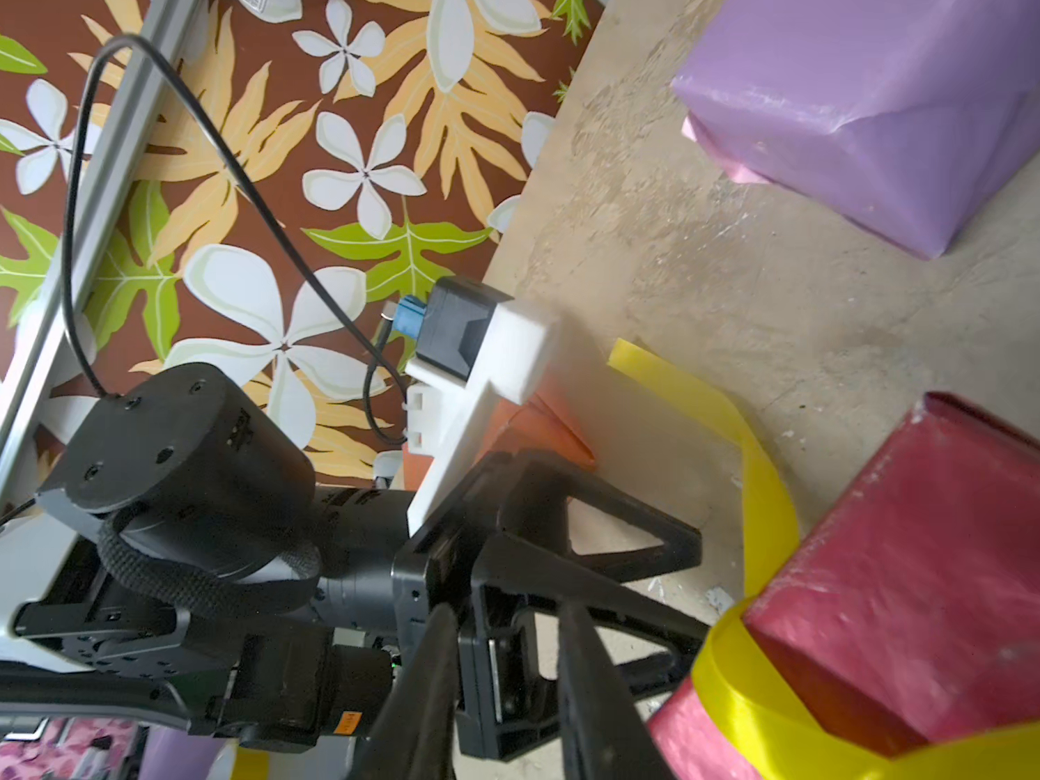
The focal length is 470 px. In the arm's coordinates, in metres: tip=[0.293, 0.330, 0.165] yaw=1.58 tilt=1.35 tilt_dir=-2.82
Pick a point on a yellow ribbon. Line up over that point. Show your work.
Yellow ribbon: at (731, 658)
Going straight down, the gripper lands at: (703, 674)
Offset right in the image ≈ 0.007 m
Offset up in the image ≈ 0.003 m
Image right, in the arm's axes = (cos(yaw), sin(yaw)) = (cos(1.58), sin(1.58)) = (-0.009, 1.000)
Image up, in the arm's axes = (-sin(yaw), cos(yaw)) = (-1.000, -0.009)
Move = offset right × image right + offset up × image up = 0.007 × (-0.009, 1.000) + 0.003 × (-1.000, -0.009) = (-0.003, 0.007) m
Target = tip + move = (0.293, 0.330) + (-0.003, 0.007) = (0.290, 0.337) m
Length of the move = √((-0.003)² + 0.007²) = 0.008 m
Already lined up (within 0.02 m)? 0.008 < 0.02, so yes
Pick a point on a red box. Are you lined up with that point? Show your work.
Red box: at (967, 606)
Going straight down, the gripper lands at: (703, 674)
Offset right in the image ≈ 0.057 m
Offset up in the image ≈ 0.004 m
Image right, in the arm's axes = (cos(yaw), sin(yaw)) = (cos(1.58), sin(1.58)) = (-0.009, 1.000)
Image up, in the arm's axes = (-sin(yaw), cos(yaw)) = (-1.000, -0.009)
Move = offset right × image right + offset up × image up = 0.057 × (-0.009, 1.000) + 0.004 × (-1.000, -0.009) = (-0.005, 0.057) m
Target = tip + move = (0.293, 0.330) + (-0.005, 0.057) = (0.288, 0.387) m
Length of the move = √((-0.005)² + 0.057²) = 0.057 m
Lined up (within 0.02 m)? 0.057 ≥ 0.02, so no
